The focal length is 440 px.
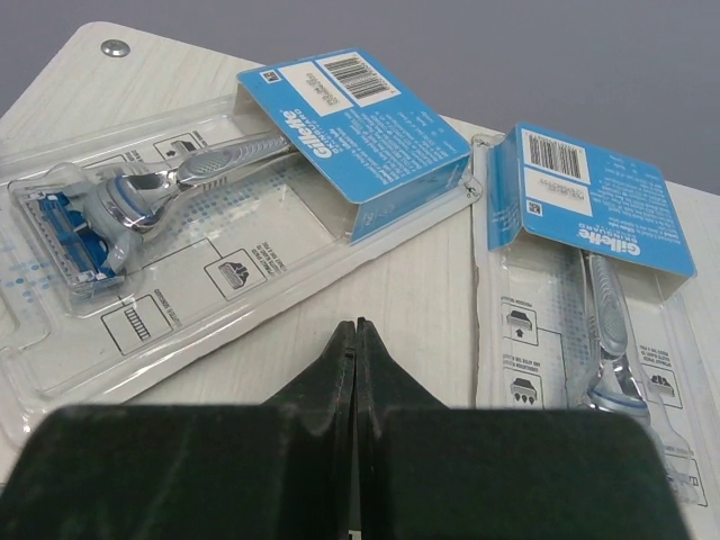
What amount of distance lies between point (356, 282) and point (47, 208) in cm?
10.5

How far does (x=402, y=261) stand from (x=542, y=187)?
0.236ft

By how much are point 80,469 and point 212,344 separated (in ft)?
0.37

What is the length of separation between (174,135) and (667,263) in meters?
0.21

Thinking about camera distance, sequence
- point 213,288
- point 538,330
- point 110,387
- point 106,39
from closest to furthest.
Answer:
point 110,387
point 213,288
point 538,330
point 106,39

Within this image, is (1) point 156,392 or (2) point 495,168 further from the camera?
(2) point 495,168

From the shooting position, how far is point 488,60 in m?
0.30

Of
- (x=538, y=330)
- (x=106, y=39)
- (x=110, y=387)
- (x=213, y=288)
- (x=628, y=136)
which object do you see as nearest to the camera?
(x=110, y=387)

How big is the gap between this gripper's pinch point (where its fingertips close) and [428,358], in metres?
0.03

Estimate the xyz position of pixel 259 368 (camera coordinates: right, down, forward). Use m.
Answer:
(-0.032, 0.030, 0.141)

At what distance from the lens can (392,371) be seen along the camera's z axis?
0.324 ft

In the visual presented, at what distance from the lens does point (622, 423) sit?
3.3cm

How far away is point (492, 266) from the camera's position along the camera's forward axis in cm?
18.7

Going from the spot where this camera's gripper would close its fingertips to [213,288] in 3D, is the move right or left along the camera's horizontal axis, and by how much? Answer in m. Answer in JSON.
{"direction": "left", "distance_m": 0.049}

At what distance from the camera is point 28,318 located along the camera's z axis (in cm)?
13.0

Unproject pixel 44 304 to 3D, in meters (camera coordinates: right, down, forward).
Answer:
(-0.097, 0.009, 0.134)

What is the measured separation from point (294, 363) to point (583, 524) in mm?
122

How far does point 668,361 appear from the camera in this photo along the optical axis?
184mm

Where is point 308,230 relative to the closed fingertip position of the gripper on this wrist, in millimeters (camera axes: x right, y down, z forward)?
(-19, -37, 24)

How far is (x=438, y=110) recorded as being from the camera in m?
0.34

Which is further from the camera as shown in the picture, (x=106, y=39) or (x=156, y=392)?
(x=106, y=39)

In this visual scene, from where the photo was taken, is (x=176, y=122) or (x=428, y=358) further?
(x=176, y=122)

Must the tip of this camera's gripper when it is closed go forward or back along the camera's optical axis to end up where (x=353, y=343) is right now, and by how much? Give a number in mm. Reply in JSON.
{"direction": "back", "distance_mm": 29}

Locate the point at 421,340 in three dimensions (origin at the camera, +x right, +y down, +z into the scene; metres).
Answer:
(0.022, 0.024, 0.161)

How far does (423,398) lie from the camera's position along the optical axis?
0.08m

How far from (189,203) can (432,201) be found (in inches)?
4.03

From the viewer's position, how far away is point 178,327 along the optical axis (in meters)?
0.14
